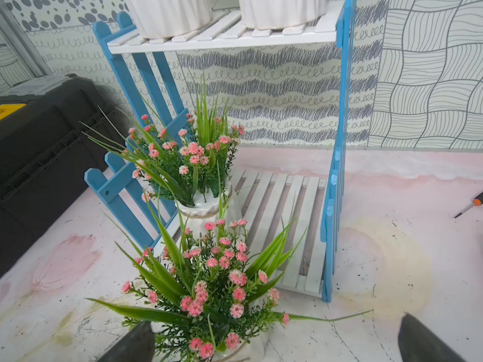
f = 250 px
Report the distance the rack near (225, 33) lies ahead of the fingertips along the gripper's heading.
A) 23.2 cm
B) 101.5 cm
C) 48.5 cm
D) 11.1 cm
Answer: A)
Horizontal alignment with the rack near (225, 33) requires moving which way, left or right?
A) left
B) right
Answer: A)
